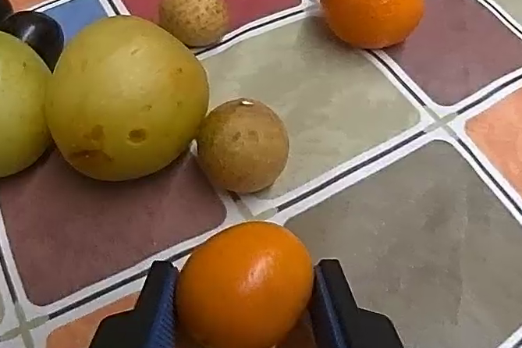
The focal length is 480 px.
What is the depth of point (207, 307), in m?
0.102
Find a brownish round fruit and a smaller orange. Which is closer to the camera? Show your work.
Brownish round fruit: at (243, 147), depth: about 13.2 cm
Smaller orange: at (246, 287), depth: about 10.1 cm
Depths: 10.1 < 13.2
Answer: smaller orange
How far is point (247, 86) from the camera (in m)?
0.174
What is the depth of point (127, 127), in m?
0.123
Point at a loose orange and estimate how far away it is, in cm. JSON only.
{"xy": [372, 0], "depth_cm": 16.1}
